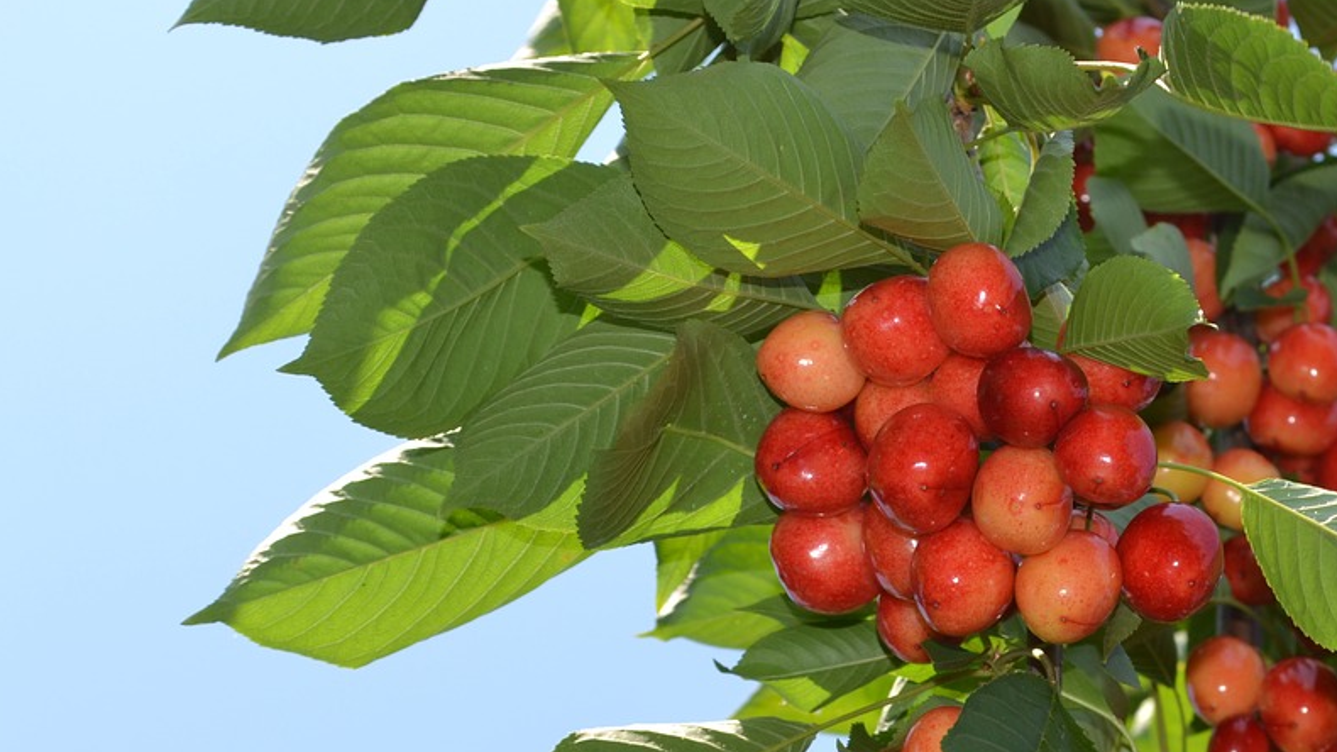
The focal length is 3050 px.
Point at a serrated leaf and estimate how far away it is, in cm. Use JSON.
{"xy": [388, 564], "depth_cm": 54.7}
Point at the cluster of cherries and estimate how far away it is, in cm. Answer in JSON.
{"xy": [967, 470], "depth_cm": 49.2}
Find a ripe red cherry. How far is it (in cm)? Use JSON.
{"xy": [923, 466], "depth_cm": 48.8}
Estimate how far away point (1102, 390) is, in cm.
49.8
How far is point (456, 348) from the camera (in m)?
0.53
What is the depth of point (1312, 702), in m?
0.62
